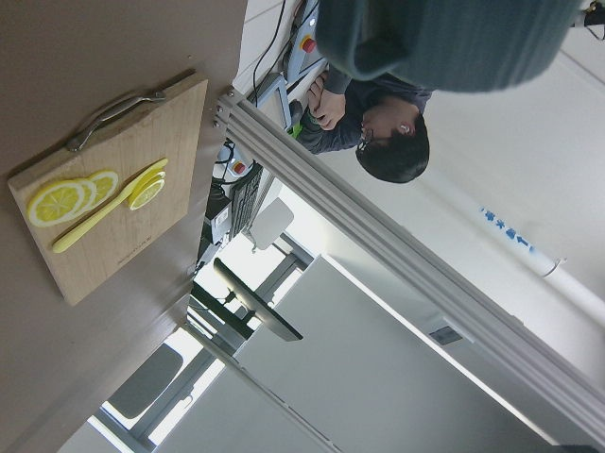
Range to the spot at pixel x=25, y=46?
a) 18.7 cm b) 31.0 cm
b

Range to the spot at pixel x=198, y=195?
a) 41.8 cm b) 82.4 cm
b

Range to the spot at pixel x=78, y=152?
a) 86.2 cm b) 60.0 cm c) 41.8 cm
c

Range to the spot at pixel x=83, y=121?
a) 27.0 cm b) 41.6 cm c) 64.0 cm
b

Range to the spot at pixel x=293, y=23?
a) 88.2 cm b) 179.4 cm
a

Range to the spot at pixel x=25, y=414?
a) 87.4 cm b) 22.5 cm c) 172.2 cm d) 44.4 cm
a

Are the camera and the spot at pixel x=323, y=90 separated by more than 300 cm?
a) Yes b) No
b

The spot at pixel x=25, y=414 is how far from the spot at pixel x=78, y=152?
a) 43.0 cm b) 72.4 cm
b

